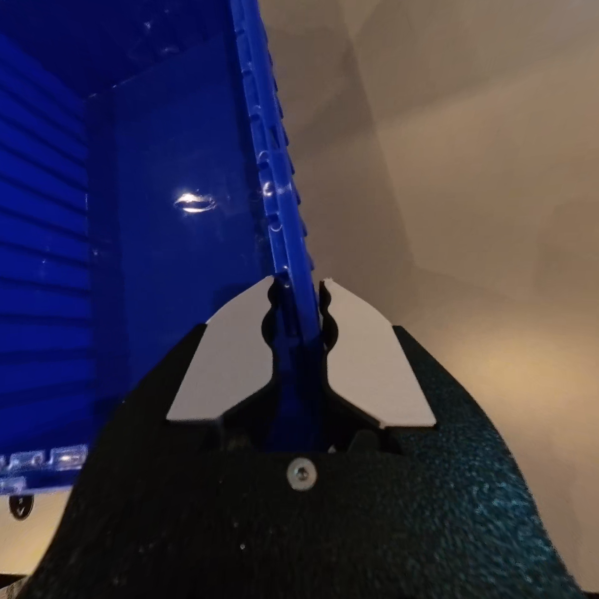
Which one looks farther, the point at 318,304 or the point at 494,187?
the point at 494,187

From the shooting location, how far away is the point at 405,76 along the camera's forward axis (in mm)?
223

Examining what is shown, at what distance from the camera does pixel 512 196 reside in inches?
7.38

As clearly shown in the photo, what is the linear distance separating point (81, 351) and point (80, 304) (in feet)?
0.149

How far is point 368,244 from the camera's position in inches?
8.27

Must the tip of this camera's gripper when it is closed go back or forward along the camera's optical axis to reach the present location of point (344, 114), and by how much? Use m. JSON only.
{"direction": "forward", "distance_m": 0.089}

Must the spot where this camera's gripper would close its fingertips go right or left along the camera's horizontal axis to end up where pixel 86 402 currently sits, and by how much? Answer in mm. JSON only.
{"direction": "left", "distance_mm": 195}

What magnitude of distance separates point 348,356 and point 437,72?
0.273 meters

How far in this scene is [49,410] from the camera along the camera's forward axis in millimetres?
204

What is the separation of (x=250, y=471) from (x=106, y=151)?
0.358 metres

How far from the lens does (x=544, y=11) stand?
0.201m

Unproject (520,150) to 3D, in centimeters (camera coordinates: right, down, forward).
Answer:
(16.7, -11.3, 19.0)

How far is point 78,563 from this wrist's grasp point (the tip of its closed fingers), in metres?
0.121

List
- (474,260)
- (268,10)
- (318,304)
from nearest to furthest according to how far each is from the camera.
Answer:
(318,304), (474,260), (268,10)

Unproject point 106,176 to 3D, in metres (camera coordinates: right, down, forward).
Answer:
(-0.207, -0.132, 0.269)

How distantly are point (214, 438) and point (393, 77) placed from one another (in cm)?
30.4

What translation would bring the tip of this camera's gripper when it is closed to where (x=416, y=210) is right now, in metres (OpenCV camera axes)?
(0.094, -0.063, 0.060)

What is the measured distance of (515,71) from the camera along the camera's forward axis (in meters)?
0.200

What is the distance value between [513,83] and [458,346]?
0.212 metres

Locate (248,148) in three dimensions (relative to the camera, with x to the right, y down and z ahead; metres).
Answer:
(-0.048, -0.142, 0.237)

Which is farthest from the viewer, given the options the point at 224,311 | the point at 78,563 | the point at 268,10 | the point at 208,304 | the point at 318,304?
the point at 268,10

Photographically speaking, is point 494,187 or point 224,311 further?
point 494,187

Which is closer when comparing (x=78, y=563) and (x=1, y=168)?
(x=78, y=563)

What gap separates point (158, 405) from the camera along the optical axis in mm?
66

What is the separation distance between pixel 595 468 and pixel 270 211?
249mm

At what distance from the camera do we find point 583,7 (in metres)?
0.194

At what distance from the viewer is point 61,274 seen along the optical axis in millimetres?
233
